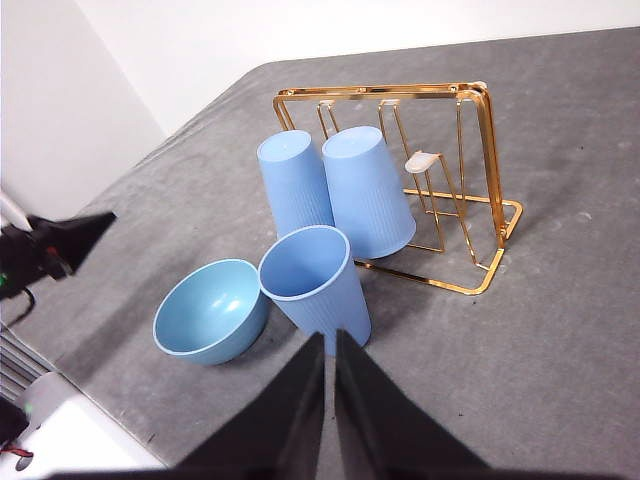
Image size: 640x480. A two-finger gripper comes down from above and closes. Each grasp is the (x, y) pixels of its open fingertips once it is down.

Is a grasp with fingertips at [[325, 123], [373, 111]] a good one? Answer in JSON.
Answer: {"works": false, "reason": "finger_hits_object"}

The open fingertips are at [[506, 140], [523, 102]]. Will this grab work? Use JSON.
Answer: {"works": false, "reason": "misses"}

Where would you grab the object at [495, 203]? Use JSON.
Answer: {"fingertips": [[360, 129], [379, 107]]}

